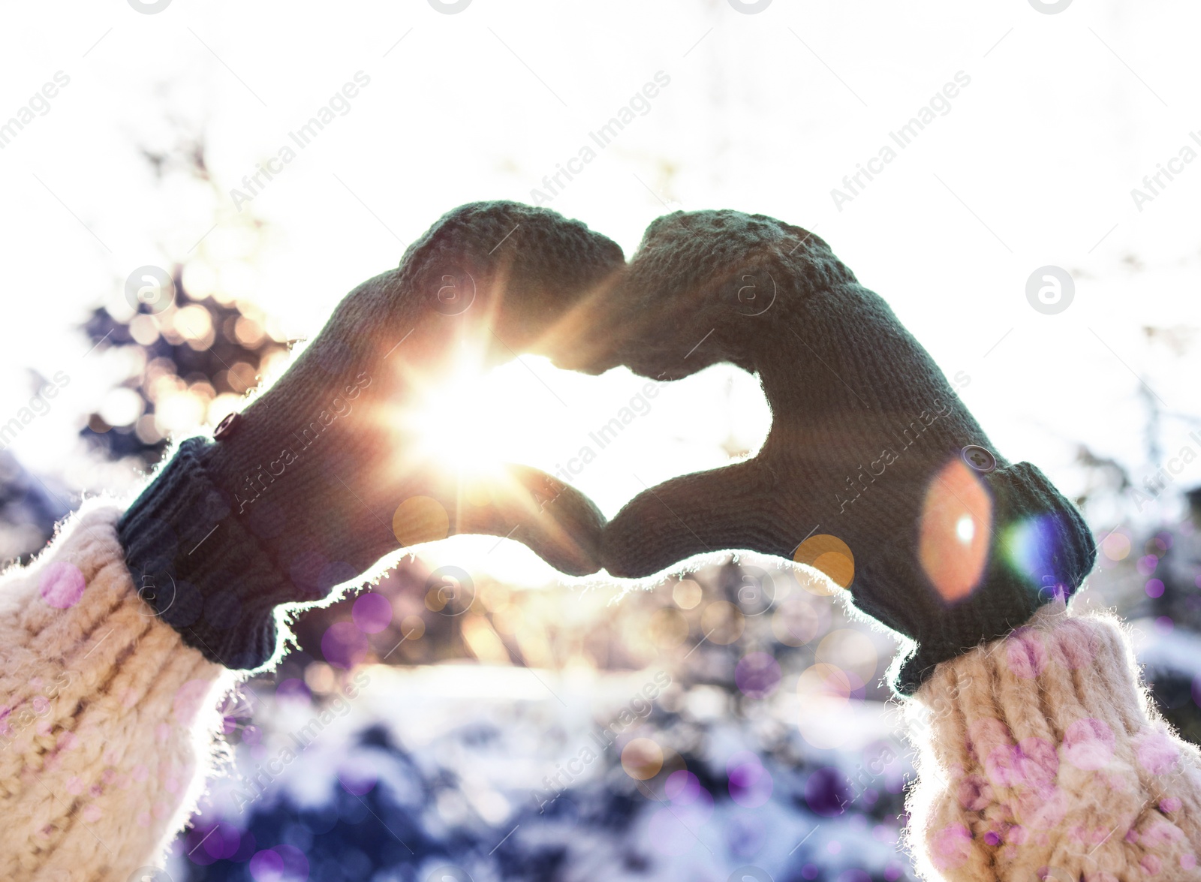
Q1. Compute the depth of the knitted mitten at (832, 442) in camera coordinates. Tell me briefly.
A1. I'd estimate 0.30 m.

